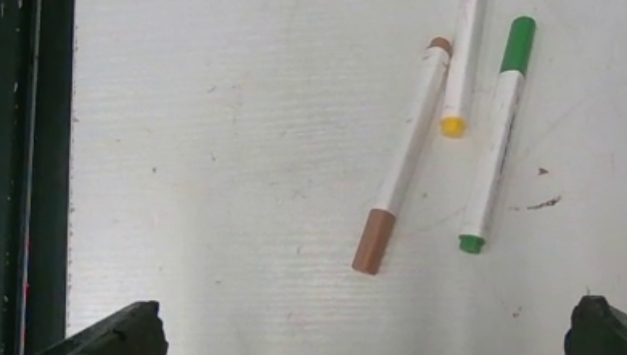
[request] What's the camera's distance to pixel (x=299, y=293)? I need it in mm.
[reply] 331
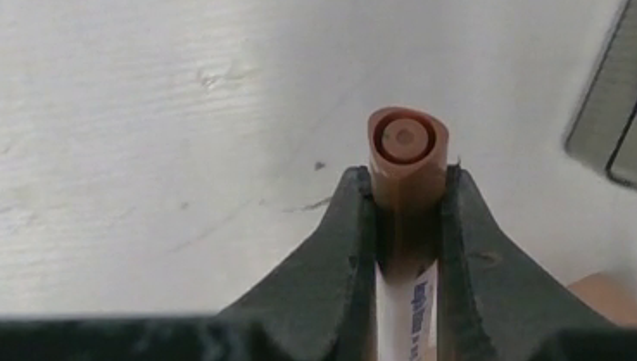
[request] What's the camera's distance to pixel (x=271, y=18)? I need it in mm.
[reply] 323
